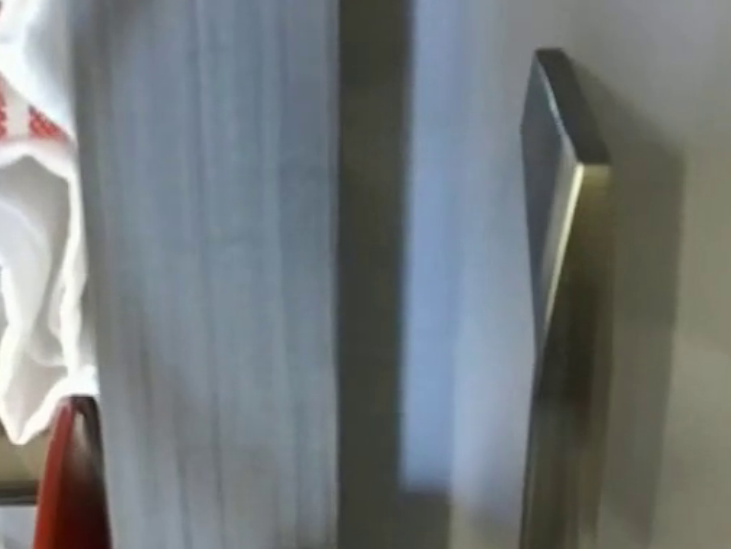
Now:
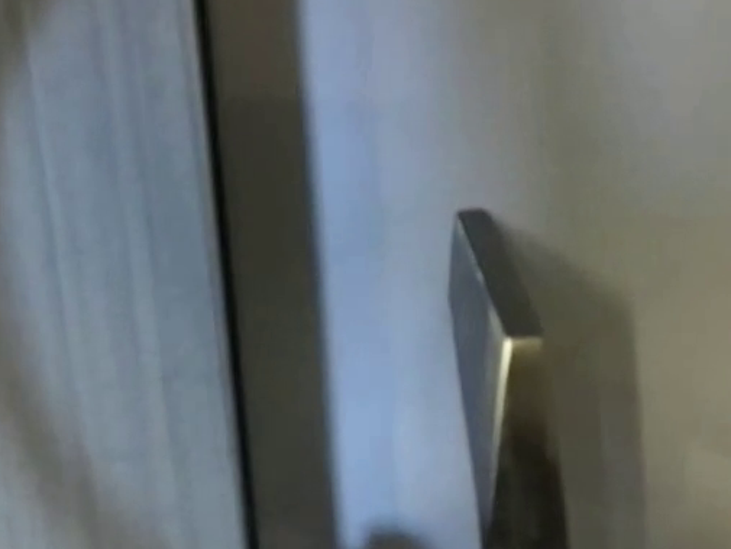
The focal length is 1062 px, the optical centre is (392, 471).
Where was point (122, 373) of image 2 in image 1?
[245, 167]
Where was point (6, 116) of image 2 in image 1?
out of view
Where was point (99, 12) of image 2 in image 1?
out of view
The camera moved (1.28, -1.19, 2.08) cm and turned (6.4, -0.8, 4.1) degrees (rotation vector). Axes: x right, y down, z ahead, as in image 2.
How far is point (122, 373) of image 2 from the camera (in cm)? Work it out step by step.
Same point in image 1: (245, 167)
Lens distortion: small
Without the rotation = (245, 167) rotated by (-6.4, 0.8, -4.1) degrees = (247, 303)
Shift in x = 247 - 122 = 125 px
Pixels from centre = 247 - 392 = -145 px
Depth = (focal length * move right - pixels from centre * move ahead) / shift = (1062 * 1.28 - (-145) * 2.08) / 125 = (1359.36 - (-301.6)) / 125 = 1660.96 / 125 = 13.3 cm
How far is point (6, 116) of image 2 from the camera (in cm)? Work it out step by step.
Same point in image 1: out of view, so can't triangulate
Estimated depth: about 12.3 cm
